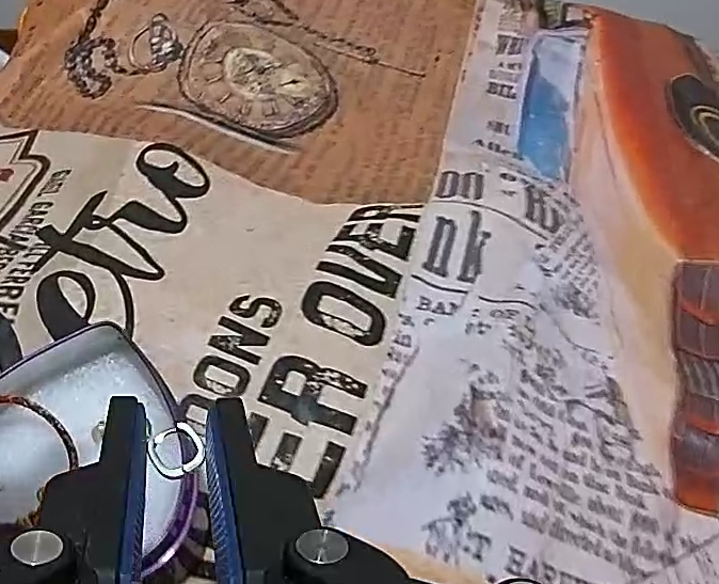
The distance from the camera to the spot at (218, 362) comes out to 272mm.
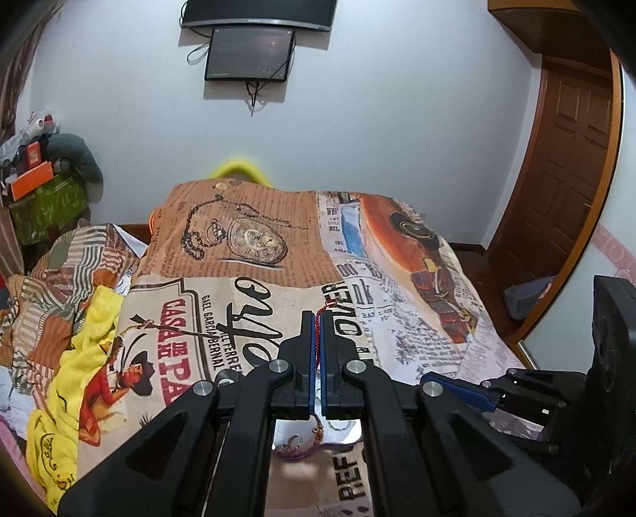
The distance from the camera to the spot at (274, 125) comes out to 1110mm.
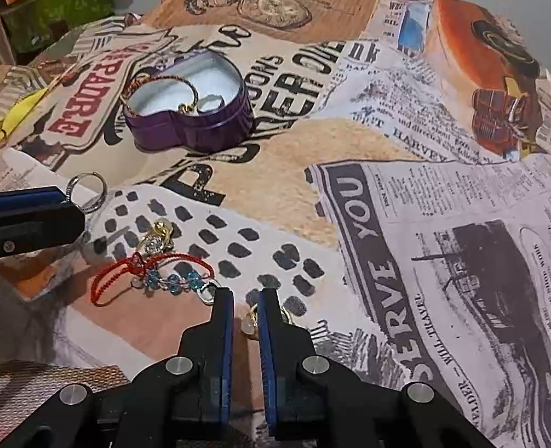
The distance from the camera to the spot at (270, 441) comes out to 98mm.
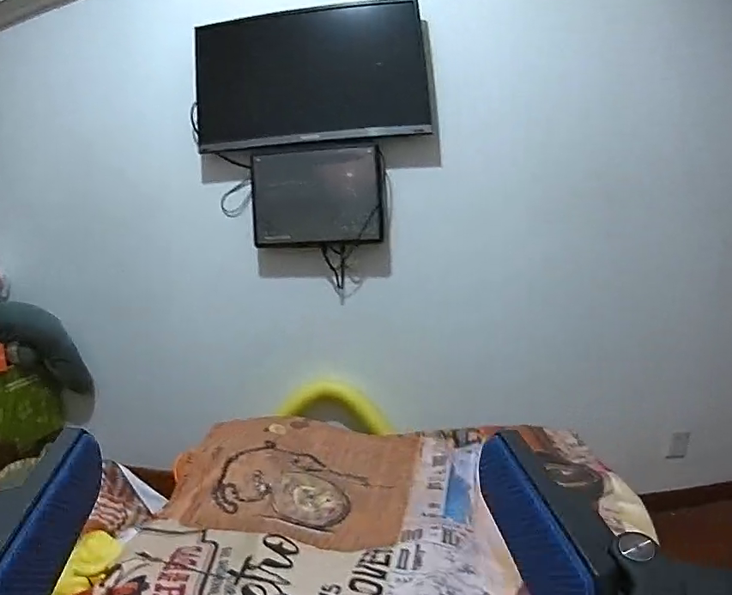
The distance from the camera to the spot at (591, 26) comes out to 1465mm.
